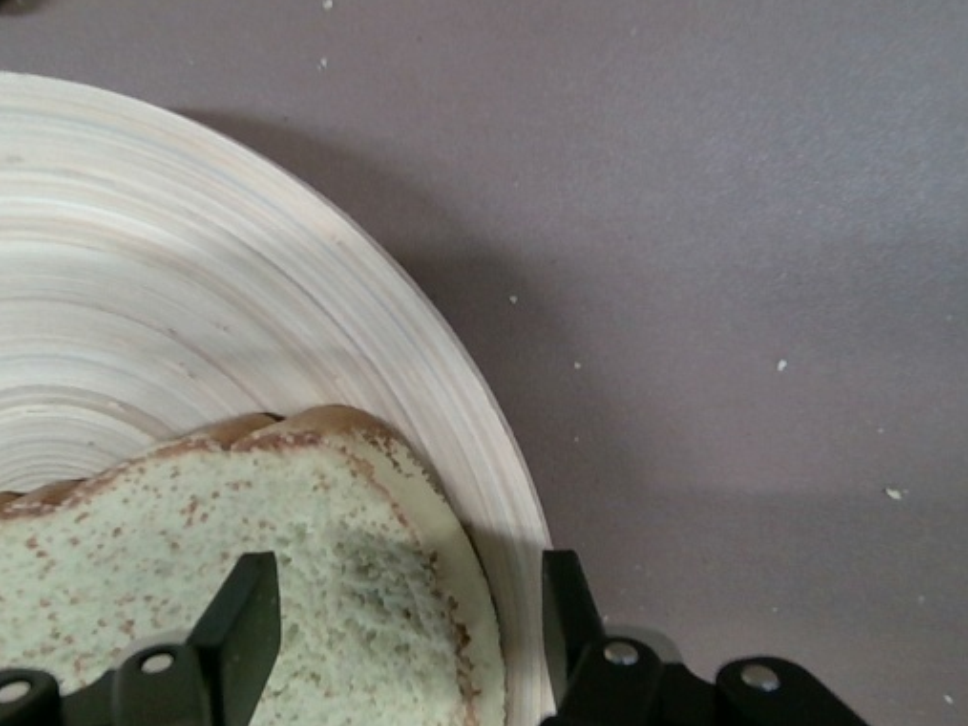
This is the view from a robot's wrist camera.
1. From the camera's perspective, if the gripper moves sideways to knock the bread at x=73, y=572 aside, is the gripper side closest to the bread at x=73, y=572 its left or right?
left
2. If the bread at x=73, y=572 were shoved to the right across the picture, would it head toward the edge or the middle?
the middle
